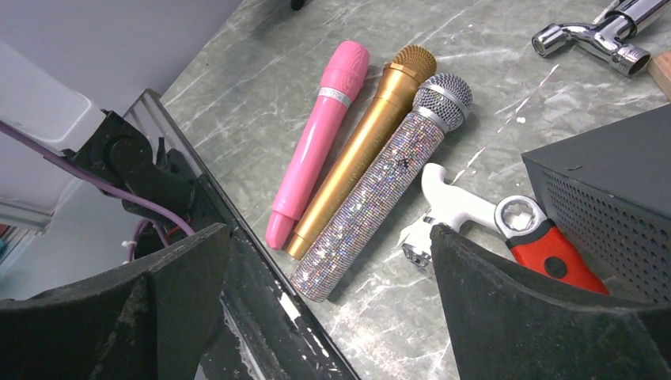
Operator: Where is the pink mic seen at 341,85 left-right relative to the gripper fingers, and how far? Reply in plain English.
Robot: The lateral offset of the pink mic seen at 341,85 from the gripper fingertips is 0.004 m right.
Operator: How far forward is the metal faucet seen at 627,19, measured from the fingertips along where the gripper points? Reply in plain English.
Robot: To be level with the metal faucet seen at 627,19, the gripper must still advance 0.193 m.
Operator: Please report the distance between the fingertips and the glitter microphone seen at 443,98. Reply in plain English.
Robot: The distance separating the glitter microphone seen at 443,98 from the fingertips is 0.189 m.
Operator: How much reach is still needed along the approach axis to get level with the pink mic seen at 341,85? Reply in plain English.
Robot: Measured along the approach axis, the fingertips are short of the pink mic seen at 341,85 by 0.232 m.
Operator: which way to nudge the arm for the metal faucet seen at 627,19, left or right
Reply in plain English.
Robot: Aligning the TCP with the metal faucet seen at 627,19 requires a shift to the right.
